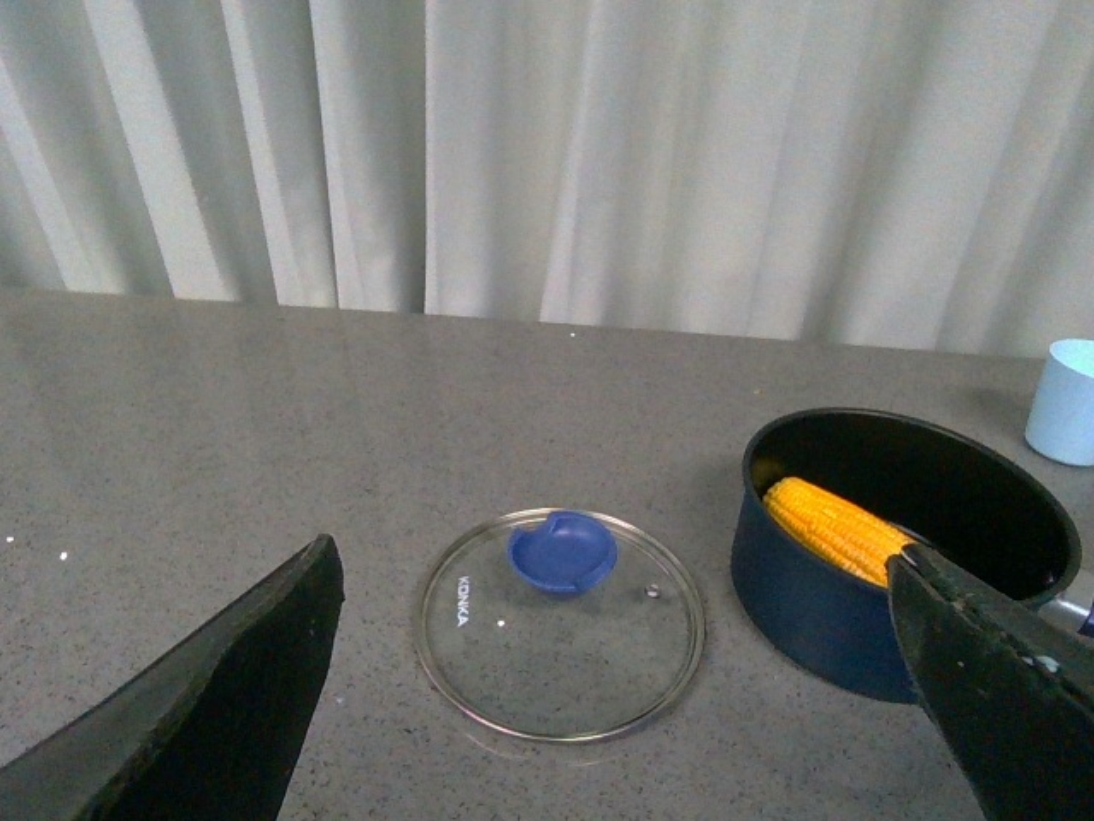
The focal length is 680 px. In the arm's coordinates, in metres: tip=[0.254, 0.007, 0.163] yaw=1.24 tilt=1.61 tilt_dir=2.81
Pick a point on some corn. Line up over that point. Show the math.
Corn: at (848, 537)
Going straight down, the gripper lands: below the image
Error right in the image ≈ 0.166 m
Error up in the image ≈ 0.226 m
Image right, in the arm's axes = (cos(yaw), sin(yaw)) = (cos(1.24), sin(1.24)) = (0.325, 0.946)
Image up, in the arm's axes = (-sin(yaw), cos(yaw)) = (-0.946, 0.325)
Move = error right × image right + error up × image up = 0.166 × (0.325, 0.946) + 0.226 × (-0.946, 0.325) = (-0.160, 0.230) m
New position = tip + move = (0.254, 0.007) + (-0.160, 0.230) = (0.094, 0.237) m
Length of the move = √((-0.160)² + 0.230²) = 0.280 m
Lined up before moving (within 0.02 m)? 0.280 ≥ 0.02, so no
